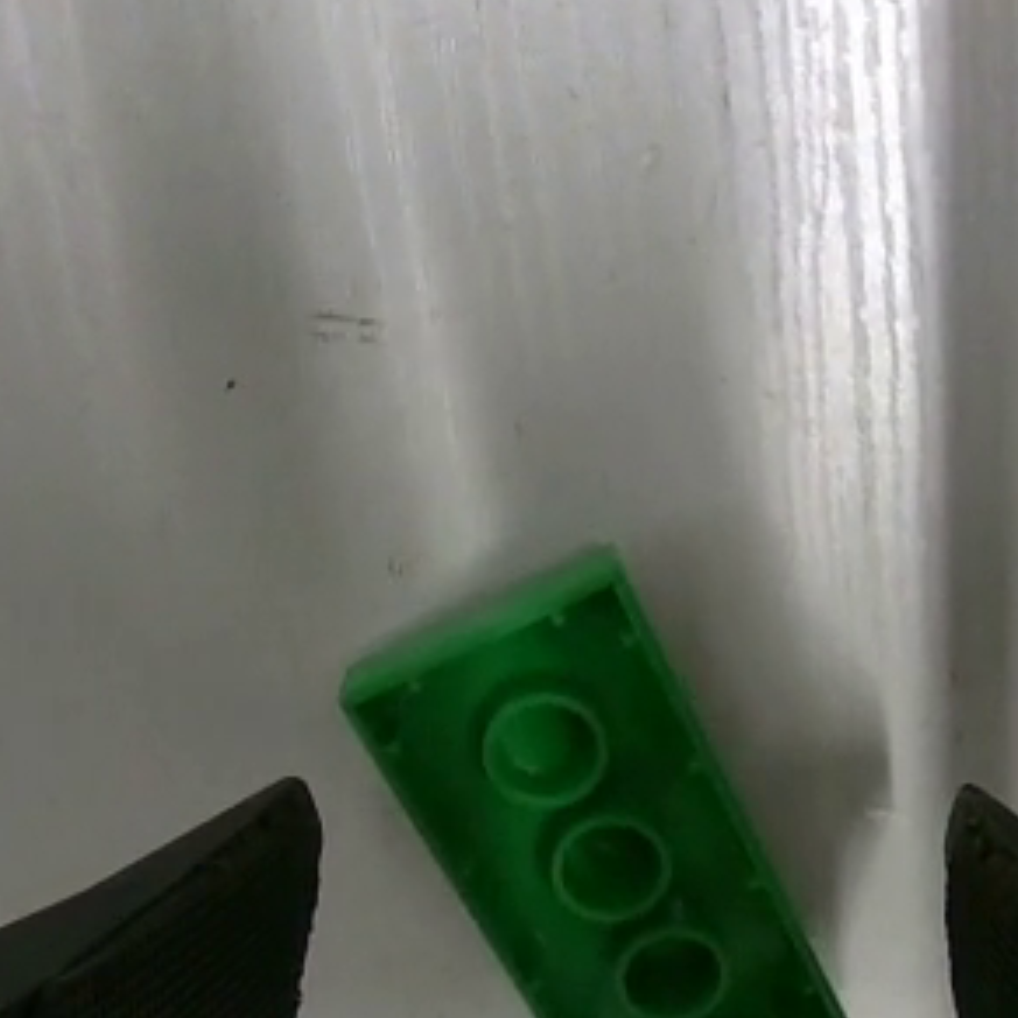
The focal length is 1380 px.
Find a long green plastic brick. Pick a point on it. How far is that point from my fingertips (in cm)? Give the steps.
Where the fingertips would meet: pixel (625, 813), depth ≈ 14.9 cm
Long green plastic brick: pixel (529, 729), depth ≈ 14.5 cm
Ahead = object depth - fingertip depth = 14.5 - 14.9 = -0.4 cm
Right of the fingertips ≈ -1.0 cm
Down from the fingertips ≈ -0.9 cm
Distance = √(ahead² + right² + down²) = √((-0.4)² + (-1.0)² + (-0.9)²) = 1.4 cm
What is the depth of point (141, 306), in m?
0.13
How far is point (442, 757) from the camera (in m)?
0.14
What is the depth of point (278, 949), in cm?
13.4
